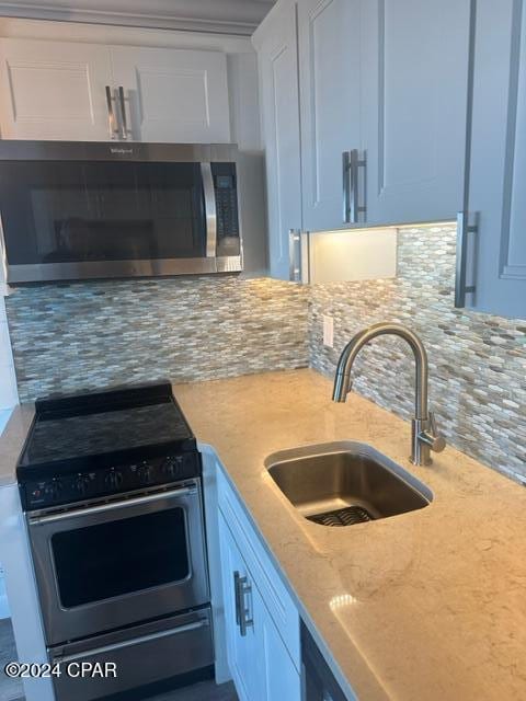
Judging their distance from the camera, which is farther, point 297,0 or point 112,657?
point 112,657

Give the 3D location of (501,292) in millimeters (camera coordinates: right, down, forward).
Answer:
(378, -91, 767)

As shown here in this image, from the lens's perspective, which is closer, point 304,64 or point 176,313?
point 304,64

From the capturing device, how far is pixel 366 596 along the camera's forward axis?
2.81ft

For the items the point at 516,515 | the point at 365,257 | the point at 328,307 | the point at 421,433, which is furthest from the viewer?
the point at 328,307

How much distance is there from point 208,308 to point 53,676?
1472 millimetres

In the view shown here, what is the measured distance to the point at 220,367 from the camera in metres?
2.27

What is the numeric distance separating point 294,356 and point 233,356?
30 cm

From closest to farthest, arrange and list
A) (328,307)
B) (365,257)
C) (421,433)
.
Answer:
(421,433) < (365,257) < (328,307)

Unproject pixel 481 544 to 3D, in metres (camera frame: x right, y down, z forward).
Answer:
(0.44, 0.40, 0.98)

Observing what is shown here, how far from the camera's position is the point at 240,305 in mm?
2234

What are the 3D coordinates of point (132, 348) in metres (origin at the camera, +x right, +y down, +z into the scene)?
(-0.58, -0.01, 2.13)

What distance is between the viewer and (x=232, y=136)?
184cm

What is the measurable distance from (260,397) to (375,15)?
1351 millimetres

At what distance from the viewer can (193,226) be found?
176 centimetres

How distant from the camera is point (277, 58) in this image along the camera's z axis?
1.61 meters

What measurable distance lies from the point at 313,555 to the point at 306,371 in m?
1.41

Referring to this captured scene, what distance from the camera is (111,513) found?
1.58 metres

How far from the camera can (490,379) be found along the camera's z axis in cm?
123

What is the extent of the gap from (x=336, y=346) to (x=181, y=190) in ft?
2.92

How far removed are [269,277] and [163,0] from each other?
105 centimetres

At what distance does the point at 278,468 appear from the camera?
4.73ft

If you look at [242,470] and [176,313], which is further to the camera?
[176,313]
